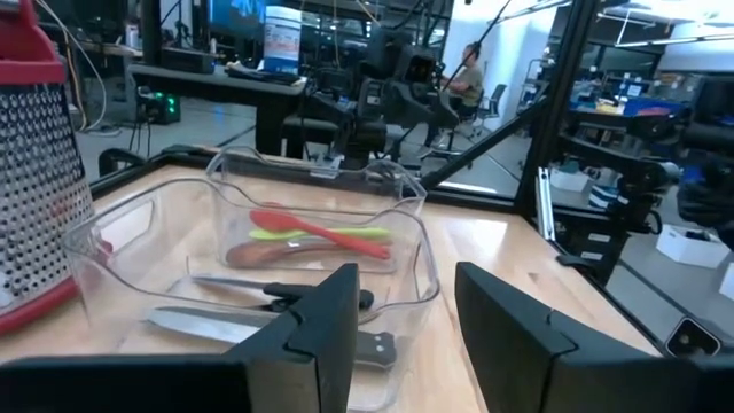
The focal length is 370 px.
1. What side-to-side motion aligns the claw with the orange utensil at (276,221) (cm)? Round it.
For the orange utensil at (276,221): 13 centimeters left.
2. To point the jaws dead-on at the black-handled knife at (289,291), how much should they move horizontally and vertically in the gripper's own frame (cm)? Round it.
Move 9 centimeters left and 14 centimeters down.
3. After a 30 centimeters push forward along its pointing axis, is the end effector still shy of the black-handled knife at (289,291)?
no
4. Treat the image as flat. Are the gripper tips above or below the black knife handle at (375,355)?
The gripper tips appear above the black knife handle at (375,355) in the image.
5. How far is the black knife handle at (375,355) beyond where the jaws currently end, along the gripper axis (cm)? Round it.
15 centimeters forward.
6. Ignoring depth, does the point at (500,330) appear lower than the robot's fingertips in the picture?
Yes.
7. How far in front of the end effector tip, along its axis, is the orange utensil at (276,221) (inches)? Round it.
Approx. 14 inches.
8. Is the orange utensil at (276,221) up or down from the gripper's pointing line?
Move down.
